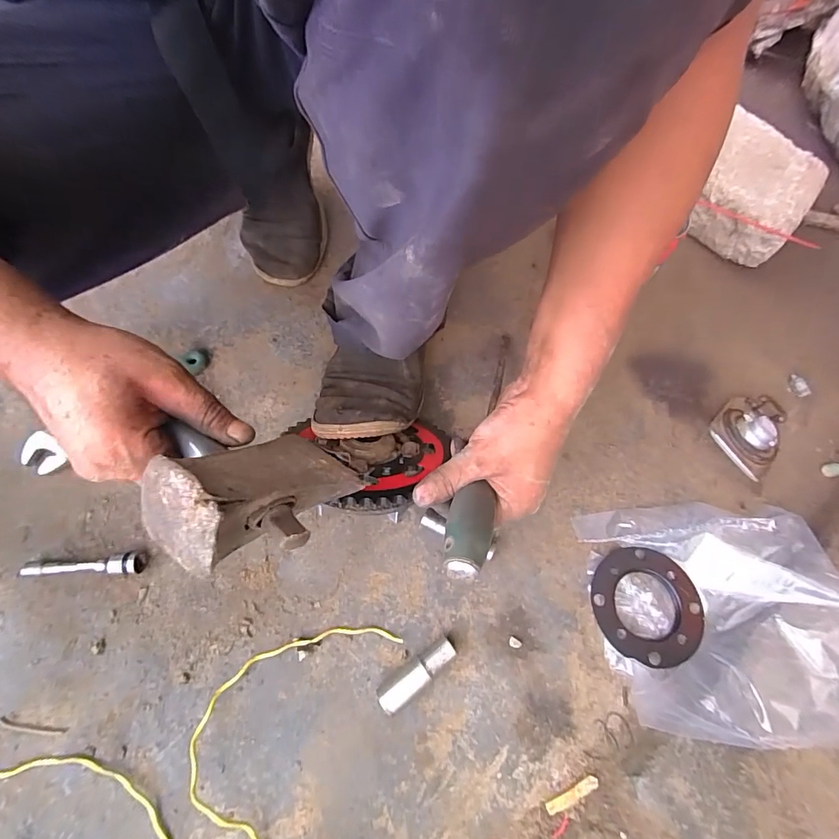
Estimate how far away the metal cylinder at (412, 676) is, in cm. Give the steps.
Edges: (380, 706), (451, 642)
Real span ≈ 8.6 cm
Span in the image = √((451 - 380)² + (706 - 642)²) = 96 px
Focal length ≈ 440 px
Distance = focal length · real span / span in the image = 440 · 8.6 / 96 = 39.4 cm
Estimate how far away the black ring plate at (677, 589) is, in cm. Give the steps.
Edges: (648, 548), (649, 667)
Real span ≈ 11.2 cm
Span in the image = √((649 - 648)² + (667 - 548)²) = 119 px
Distance = focal length · real span / span in the image = 440 · 11.2 / 119 = 41.4 cm
